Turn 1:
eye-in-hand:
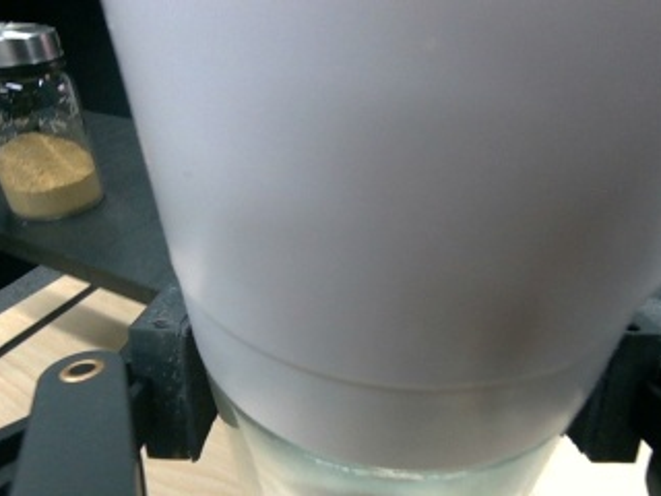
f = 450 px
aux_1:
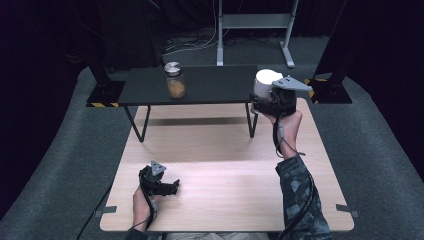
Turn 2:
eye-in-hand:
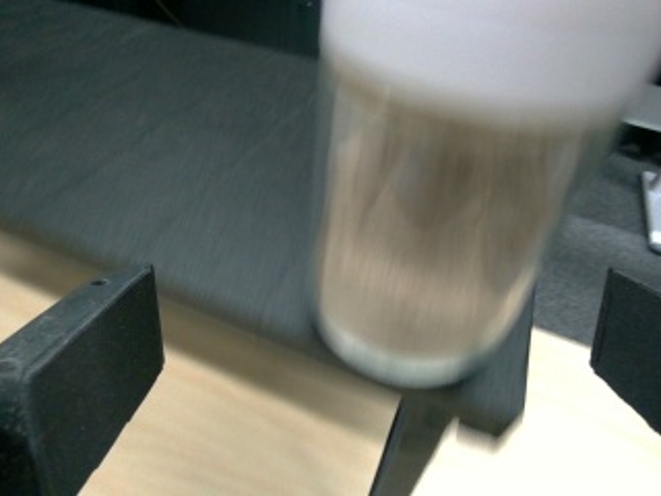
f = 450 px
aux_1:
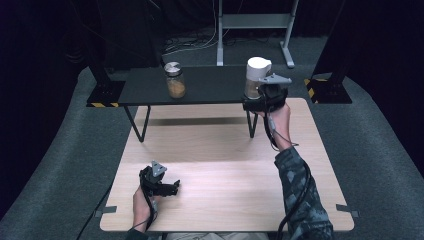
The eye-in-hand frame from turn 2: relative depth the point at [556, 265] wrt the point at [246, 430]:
127.9 centimetres.
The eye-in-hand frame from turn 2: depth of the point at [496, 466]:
32.9 centimetres.
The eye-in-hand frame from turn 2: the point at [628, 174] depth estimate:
210.5 centimetres.
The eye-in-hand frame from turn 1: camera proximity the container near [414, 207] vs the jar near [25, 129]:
The container.
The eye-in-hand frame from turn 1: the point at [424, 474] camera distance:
6.4 centimetres.
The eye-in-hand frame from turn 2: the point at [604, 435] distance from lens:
35.0 centimetres.
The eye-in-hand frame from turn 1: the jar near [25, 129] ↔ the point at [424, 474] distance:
28.5 centimetres.
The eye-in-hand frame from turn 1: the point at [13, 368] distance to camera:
44.1 centimetres.
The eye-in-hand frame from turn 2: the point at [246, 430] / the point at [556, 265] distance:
155.4 centimetres.
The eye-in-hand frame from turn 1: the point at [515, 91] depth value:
3.3 centimetres.
